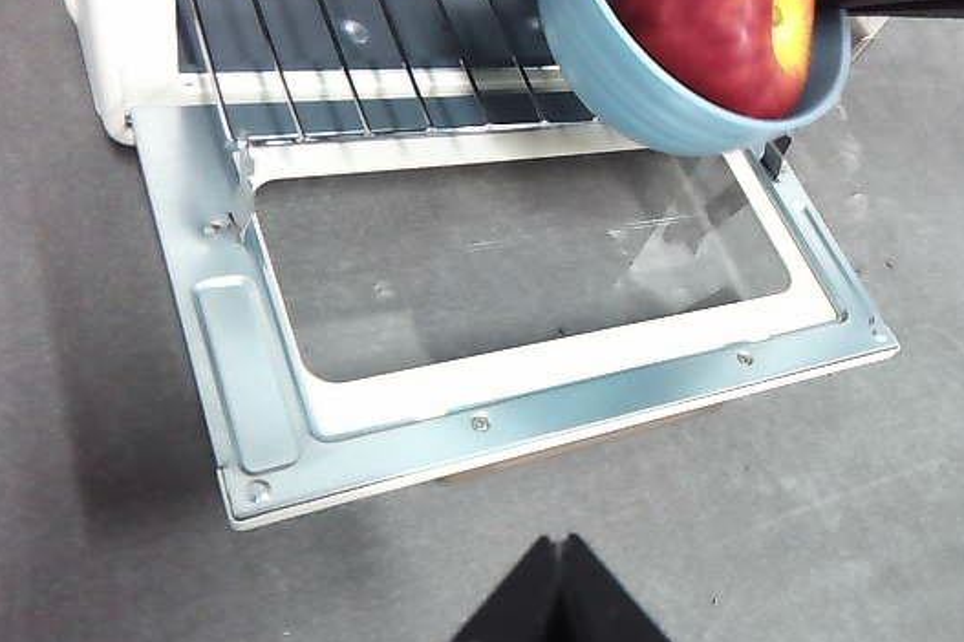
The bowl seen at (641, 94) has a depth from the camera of 28.7 centimeters.
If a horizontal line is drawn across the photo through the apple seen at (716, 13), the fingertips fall below it.
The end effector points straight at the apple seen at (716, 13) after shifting 5.3 centimeters to the right and 8.2 centimeters up.
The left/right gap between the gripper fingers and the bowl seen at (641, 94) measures 2.7 centimeters to the right.
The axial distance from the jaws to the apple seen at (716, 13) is 20.7 centimeters.
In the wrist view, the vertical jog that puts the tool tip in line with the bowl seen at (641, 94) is 5.6 centimeters up.
